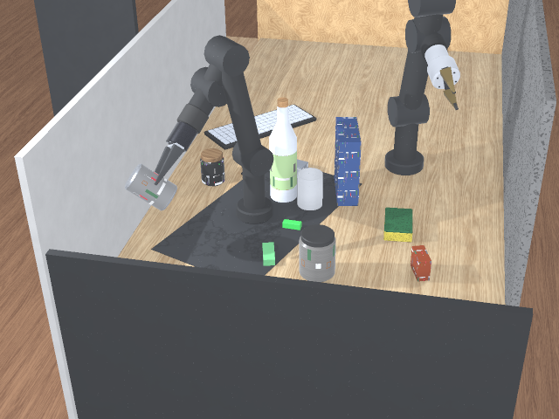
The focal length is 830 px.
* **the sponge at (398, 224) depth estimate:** 2.2 meters
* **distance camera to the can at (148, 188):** 2.0 meters
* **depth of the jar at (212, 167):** 2.4 meters
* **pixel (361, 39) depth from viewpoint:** 3.4 meters
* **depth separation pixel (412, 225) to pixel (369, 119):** 0.6 meters
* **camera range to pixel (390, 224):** 2.2 meters
